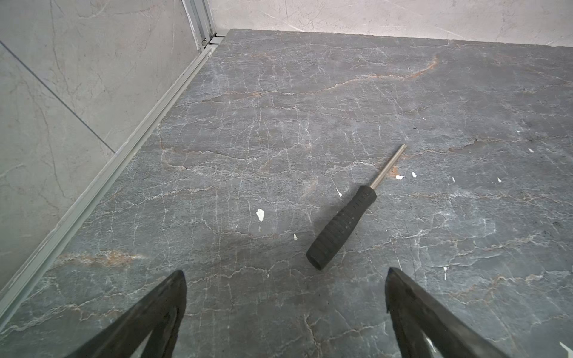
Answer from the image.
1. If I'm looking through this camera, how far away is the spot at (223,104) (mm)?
254
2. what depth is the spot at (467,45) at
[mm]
314
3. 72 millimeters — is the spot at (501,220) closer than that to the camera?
no
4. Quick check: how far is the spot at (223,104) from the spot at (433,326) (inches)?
10.2
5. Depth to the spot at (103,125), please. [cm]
24.8
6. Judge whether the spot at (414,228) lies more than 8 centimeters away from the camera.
yes
